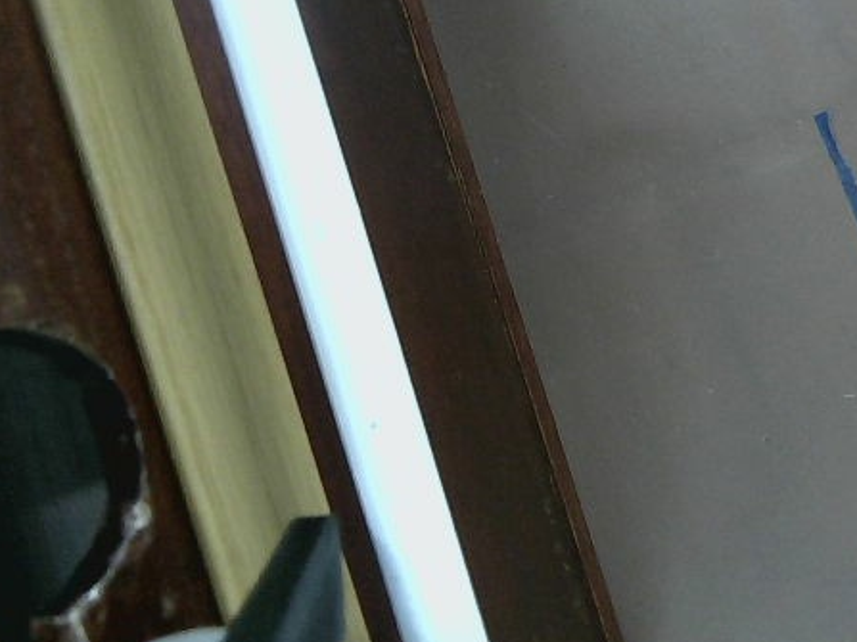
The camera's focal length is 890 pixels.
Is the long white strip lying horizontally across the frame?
No, it runs diagonally.
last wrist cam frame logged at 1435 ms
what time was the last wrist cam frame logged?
1435 ms
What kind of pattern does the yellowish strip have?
Lengthwise wood-like grain
Move the end effector until it points at the point at (x=284, y=230) — how far in each direction, sideways and vertical? Reply in plain English.
5.0 centimetres left and 5.7 centimetres up, then it's aligned.
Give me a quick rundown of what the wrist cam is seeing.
Several long strips run diagonally across the view: a yellowish wood-look one, a bright white one, and dark brown bands beside them. A plain grey surface with a bit of blue on it fills the right side. At the lower left there's a dark round opening in a brown surface, with a blurry dark object near the bottom edge.
